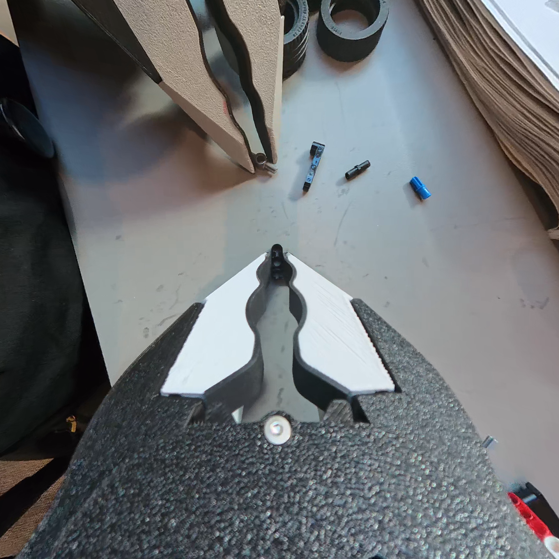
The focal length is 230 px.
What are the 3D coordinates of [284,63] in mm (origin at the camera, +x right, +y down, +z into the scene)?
(3, -136, 147)

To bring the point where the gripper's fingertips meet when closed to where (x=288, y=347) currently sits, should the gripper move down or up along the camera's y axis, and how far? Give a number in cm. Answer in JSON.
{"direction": "down", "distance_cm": 5.8}

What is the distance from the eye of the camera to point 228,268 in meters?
0.156

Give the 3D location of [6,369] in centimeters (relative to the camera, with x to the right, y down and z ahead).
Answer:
(-15.3, 5.1, 13.2)

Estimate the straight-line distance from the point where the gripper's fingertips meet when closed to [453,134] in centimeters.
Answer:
14.0

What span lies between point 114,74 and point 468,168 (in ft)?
0.811

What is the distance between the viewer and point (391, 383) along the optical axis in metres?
0.066

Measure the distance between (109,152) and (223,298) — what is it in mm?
147

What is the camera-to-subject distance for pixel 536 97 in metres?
0.127

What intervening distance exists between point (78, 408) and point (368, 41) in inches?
15.10

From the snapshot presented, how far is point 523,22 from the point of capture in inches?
4.87

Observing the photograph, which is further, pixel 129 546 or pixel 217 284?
pixel 217 284

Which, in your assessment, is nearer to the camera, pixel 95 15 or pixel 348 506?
pixel 348 506

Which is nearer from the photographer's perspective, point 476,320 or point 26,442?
point 476,320

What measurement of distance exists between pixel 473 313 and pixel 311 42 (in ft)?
0.684

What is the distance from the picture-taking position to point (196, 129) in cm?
16.0

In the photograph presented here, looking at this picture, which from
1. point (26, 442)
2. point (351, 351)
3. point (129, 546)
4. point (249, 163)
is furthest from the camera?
point (26, 442)

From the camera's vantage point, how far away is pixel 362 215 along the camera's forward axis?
0.154 meters

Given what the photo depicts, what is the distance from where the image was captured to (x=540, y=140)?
13.1 cm

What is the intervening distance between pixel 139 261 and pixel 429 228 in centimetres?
19.2

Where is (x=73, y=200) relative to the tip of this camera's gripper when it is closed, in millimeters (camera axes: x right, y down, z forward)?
(-140, -40, 8)

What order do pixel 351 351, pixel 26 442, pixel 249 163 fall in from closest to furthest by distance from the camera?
pixel 351 351
pixel 249 163
pixel 26 442

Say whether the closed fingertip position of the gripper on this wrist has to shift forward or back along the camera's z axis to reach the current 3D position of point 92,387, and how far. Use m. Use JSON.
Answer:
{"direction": "forward", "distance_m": 0.067}

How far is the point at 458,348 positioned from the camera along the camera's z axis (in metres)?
0.149

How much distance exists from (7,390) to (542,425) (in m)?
0.324

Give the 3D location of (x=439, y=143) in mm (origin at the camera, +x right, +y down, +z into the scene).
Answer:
(105, -89, 154)

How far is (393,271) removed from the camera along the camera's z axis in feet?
0.499
